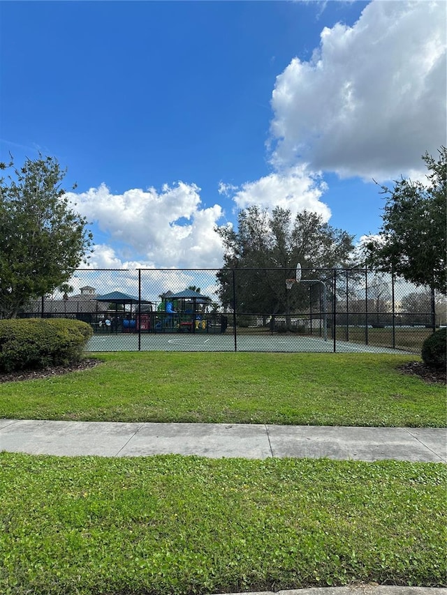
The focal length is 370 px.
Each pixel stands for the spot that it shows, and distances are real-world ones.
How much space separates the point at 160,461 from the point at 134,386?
11.0ft

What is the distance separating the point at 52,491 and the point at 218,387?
155 inches

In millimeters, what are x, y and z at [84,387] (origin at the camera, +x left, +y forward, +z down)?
(2538, 6719, 1641)

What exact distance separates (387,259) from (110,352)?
318 inches

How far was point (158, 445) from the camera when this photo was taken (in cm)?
405

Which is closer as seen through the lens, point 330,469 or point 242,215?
point 330,469

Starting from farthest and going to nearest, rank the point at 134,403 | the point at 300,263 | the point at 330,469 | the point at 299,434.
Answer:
the point at 300,263, the point at 134,403, the point at 299,434, the point at 330,469

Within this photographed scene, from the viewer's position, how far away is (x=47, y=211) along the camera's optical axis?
30.4 feet

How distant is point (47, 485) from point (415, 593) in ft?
8.80

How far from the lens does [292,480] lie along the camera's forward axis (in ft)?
10.2

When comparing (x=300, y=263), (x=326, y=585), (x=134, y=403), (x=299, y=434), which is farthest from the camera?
(x=300, y=263)

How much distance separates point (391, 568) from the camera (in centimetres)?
210

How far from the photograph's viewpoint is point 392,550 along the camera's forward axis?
223cm

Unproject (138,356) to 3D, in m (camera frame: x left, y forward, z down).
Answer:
(2.30, 10.02, 1.61)

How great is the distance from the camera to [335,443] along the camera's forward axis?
4.08m

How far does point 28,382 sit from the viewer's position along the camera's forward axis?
7.12m

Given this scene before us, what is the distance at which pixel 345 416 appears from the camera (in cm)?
504

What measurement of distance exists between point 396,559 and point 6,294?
9406 mm

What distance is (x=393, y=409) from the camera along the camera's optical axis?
5.37 meters

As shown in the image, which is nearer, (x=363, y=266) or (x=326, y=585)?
(x=326, y=585)

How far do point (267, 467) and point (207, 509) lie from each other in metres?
0.92

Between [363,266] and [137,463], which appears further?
[363,266]

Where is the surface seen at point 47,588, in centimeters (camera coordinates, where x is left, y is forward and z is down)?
(93, 194, 153)
